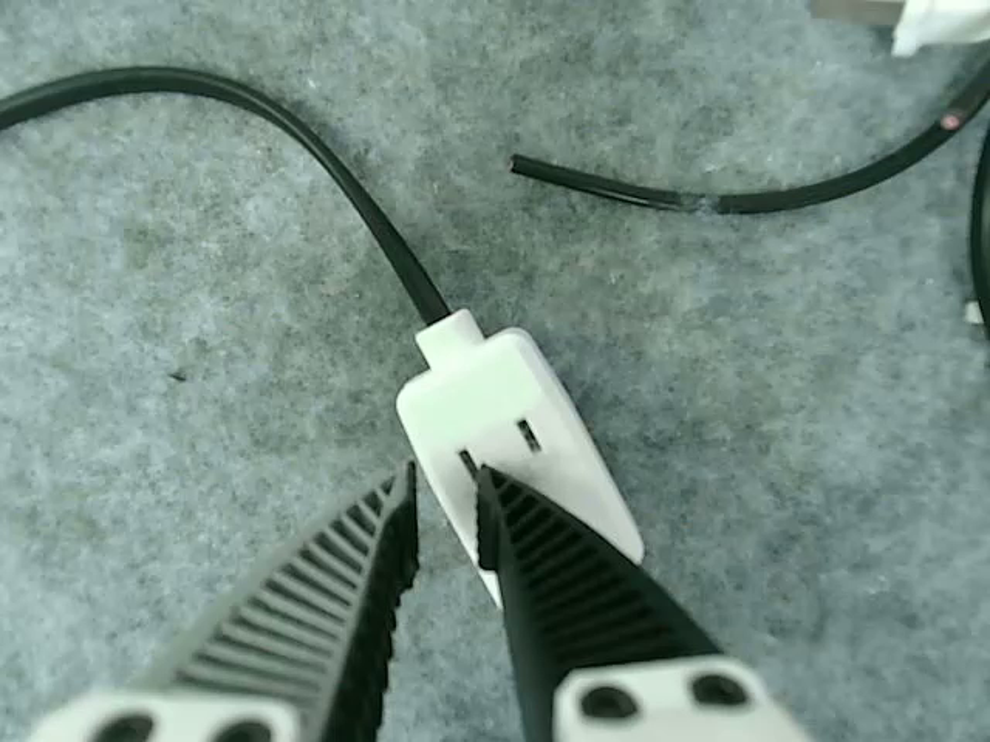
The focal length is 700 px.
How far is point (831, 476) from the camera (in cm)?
14.4
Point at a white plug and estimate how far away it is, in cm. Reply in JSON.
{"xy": [489, 405], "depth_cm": 12.6}
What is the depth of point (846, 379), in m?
0.141
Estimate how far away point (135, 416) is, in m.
0.136
